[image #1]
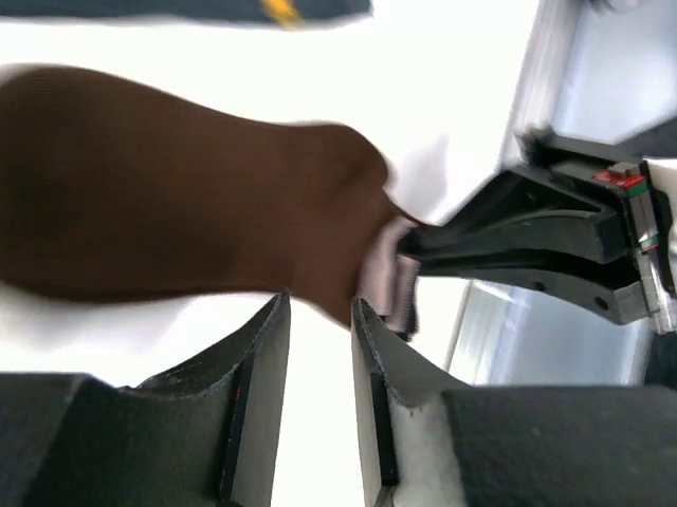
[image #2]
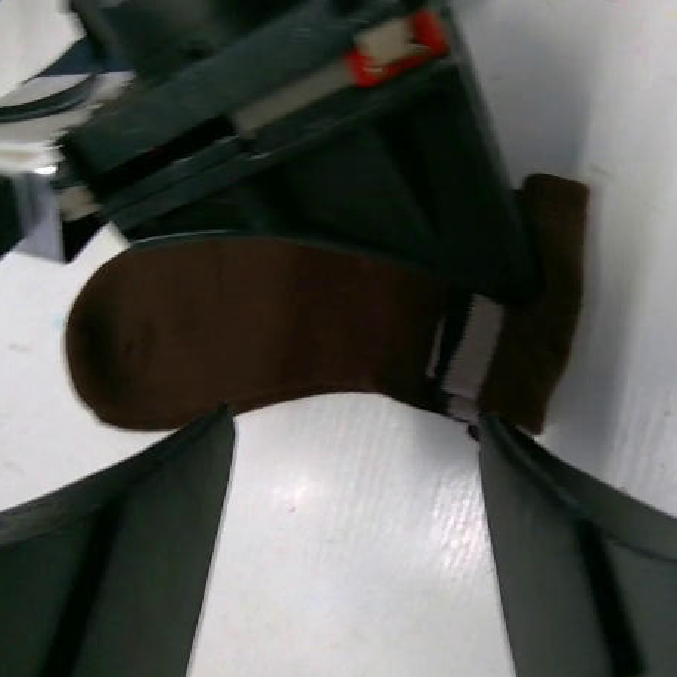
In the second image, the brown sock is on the left.
